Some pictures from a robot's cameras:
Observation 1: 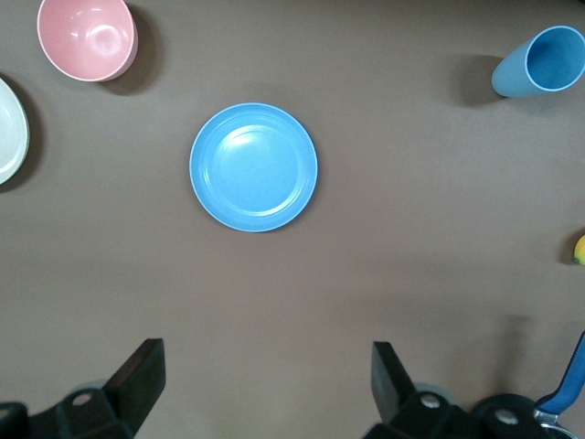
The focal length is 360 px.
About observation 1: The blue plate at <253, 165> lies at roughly 562 mm from the camera.
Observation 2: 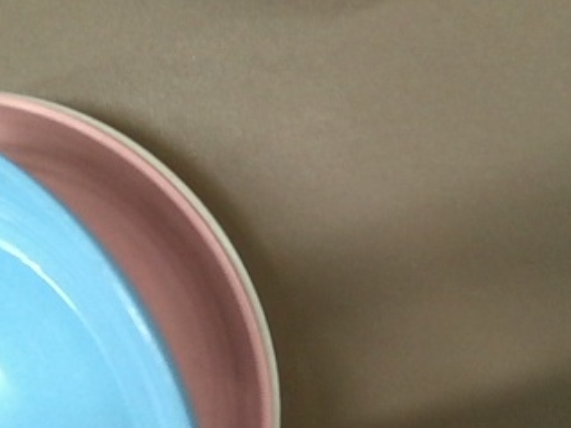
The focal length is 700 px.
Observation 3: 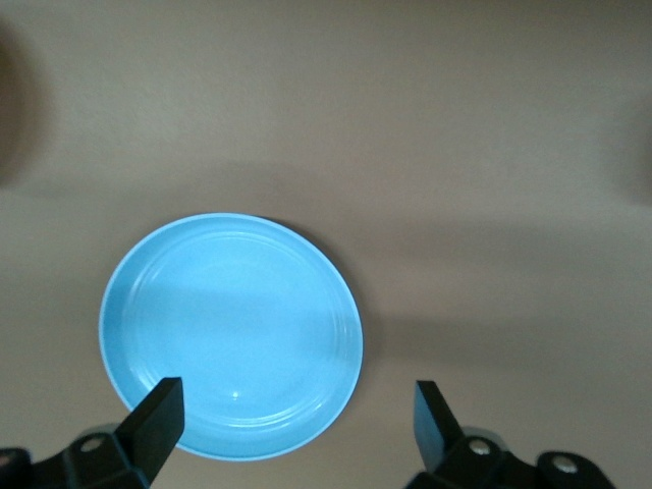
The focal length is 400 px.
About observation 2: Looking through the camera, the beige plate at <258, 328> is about 210 mm away.
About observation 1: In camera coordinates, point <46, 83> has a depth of 555 mm.
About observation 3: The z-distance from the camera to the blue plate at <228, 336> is 311 mm.
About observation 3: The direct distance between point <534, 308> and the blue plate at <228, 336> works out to 241 mm.
